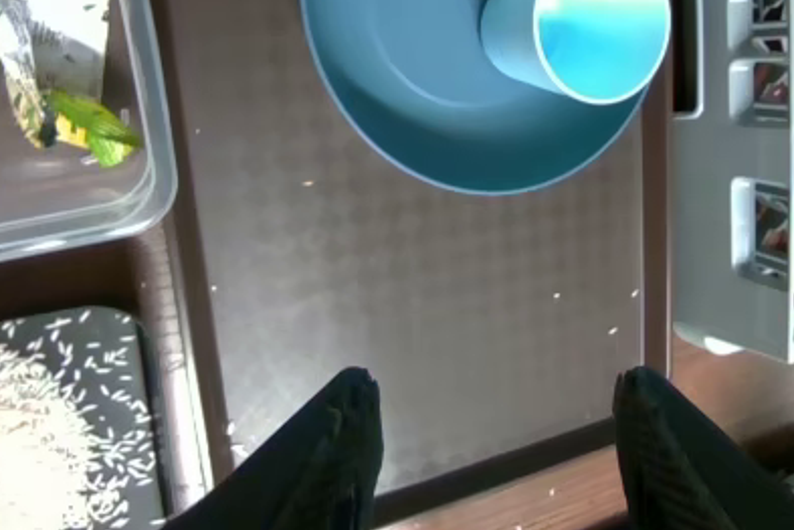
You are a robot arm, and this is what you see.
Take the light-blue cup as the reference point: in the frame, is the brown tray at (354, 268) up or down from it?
Down
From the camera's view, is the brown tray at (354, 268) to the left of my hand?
Yes
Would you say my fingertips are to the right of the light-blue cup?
No
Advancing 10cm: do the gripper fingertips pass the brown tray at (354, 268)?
No
